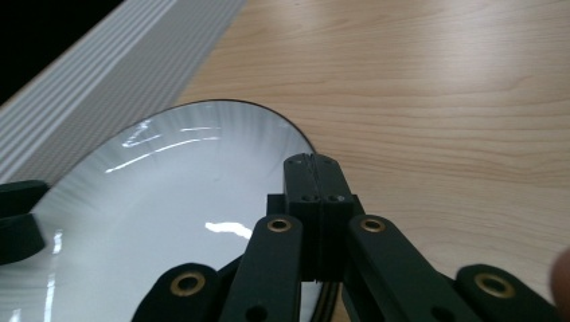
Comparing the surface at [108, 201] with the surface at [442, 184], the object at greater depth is the surface at [108, 201].
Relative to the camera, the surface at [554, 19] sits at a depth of 210 mm.
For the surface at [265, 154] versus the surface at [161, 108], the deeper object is the surface at [161, 108].
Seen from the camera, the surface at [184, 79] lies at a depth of 310 mm.
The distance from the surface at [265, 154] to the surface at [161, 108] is 167 mm.
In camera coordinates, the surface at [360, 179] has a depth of 177 mm.
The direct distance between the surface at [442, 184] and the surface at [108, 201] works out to 206 mm.
